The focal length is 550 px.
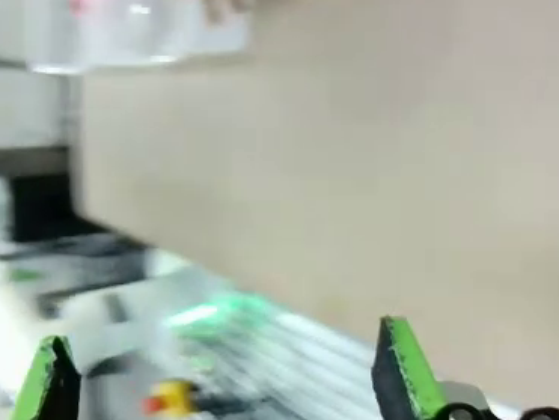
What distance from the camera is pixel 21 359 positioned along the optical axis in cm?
70.3

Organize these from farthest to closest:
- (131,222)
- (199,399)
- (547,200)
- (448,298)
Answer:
(199,399) > (131,222) > (448,298) > (547,200)

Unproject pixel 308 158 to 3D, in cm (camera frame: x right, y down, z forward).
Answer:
(3.1, -5.4, 57.3)

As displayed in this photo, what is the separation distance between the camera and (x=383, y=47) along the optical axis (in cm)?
48.8

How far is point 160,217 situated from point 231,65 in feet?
0.865

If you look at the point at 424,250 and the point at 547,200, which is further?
the point at 424,250

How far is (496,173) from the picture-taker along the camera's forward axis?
0.427 metres

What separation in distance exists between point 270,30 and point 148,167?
315 millimetres

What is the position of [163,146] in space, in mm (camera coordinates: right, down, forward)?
(-164, -91, 763)

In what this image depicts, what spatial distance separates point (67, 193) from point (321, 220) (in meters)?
1.566

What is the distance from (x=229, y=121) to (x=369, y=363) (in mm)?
373

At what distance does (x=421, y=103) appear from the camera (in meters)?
0.470

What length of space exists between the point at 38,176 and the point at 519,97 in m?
1.761

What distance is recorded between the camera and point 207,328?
36.46 inches

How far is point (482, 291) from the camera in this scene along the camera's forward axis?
445 mm

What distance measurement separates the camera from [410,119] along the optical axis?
48.0 cm

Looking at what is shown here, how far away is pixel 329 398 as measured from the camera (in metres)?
0.780

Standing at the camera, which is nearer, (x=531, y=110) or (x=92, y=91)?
(x=531, y=110)

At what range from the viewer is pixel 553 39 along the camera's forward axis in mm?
375

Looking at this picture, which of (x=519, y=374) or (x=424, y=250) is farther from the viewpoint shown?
(x=424, y=250)

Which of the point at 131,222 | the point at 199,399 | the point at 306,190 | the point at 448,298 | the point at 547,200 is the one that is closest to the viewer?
the point at 547,200

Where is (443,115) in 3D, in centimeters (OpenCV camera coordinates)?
(14.3, -8.1, 45.6)

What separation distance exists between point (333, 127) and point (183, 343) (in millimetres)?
527
